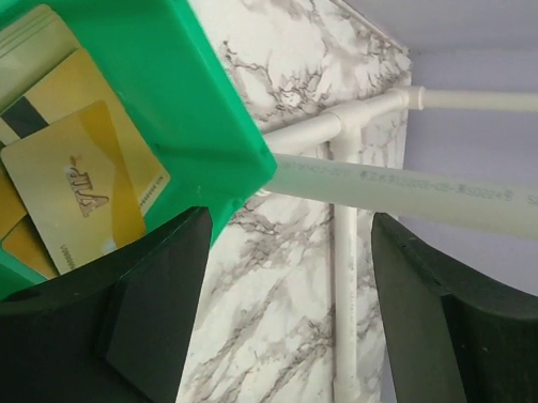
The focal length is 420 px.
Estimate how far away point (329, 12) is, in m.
0.428
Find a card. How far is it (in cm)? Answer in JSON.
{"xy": [67, 170], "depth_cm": 19.6}
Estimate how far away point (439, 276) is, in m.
0.087
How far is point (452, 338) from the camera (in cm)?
6.9
